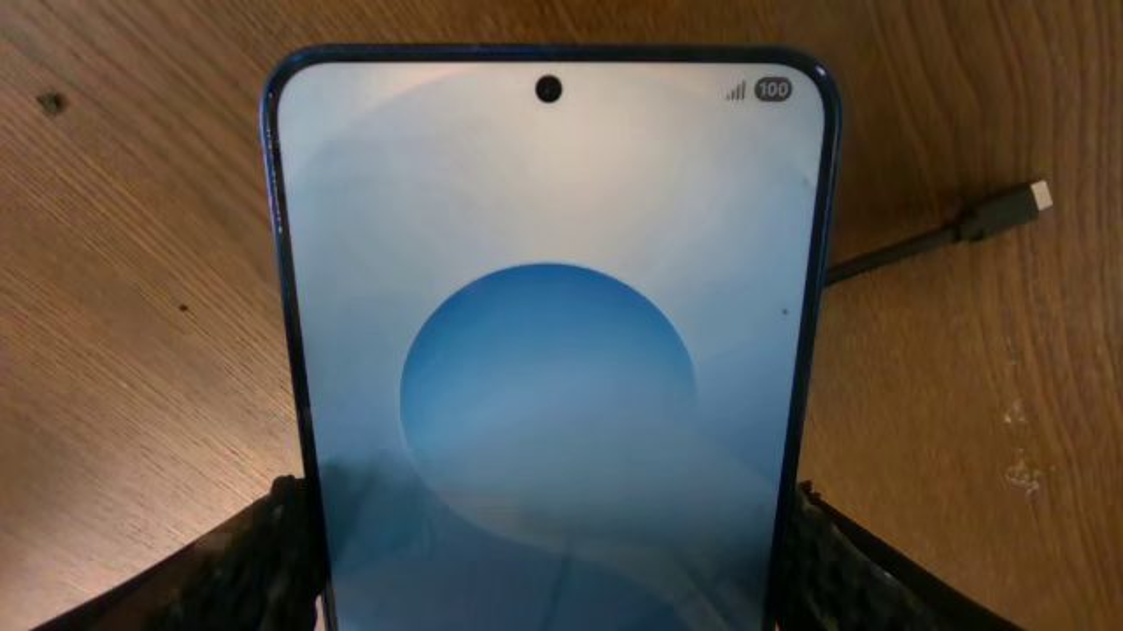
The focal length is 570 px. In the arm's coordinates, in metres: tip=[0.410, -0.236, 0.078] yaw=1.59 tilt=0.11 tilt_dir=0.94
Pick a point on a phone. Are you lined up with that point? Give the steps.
Phone: at (551, 204)
Spot straight below the gripper: (556, 518)
Error right in the picture ~ 0.000 m
Error up in the picture ~ 0.052 m
Picture right, in the arm's axes = (cos(yaw), sin(yaw)) = (cos(1.59), sin(1.59)) = (-0.019, 1.000)
Picture up, in the arm's axes = (-sin(yaw), cos(yaw)) = (-1.000, -0.019)
Move = error right * picture right + error up * picture up = 0.000 * (-0.019, 1.000) + 0.052 * (-1.000, -0.019) = (-0.052, -0.001) m
Goal = tip + move = (0.410, -0.236) + (-0.052, -0.001) = (0.358, -0.237) m
Length of the move = sqrt((-0.052)**2 + (-0.001)**2) = 0.052 m
Lined up (within 0.02 m)? 0.052 >= 0.02, so no
